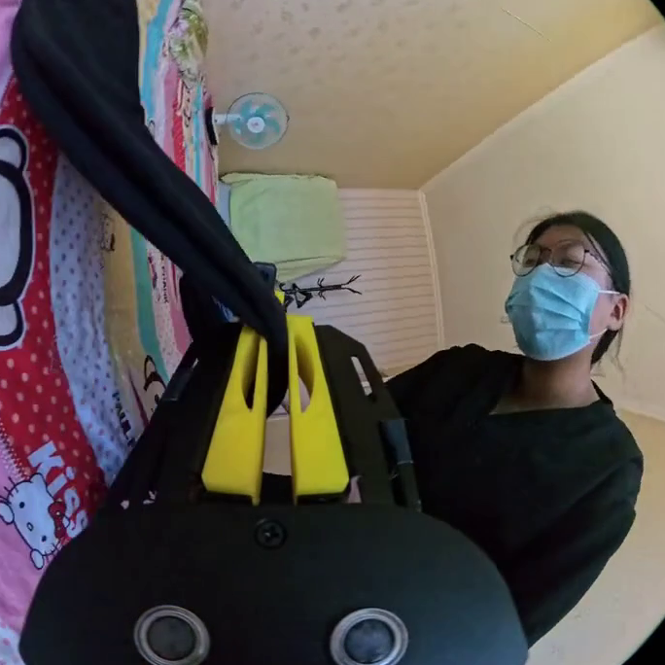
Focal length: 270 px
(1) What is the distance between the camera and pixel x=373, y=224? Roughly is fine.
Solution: The camera is 2.6 m from pixel x=373, y=224.
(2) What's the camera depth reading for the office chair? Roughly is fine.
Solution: This photo doesn't show any office chair.
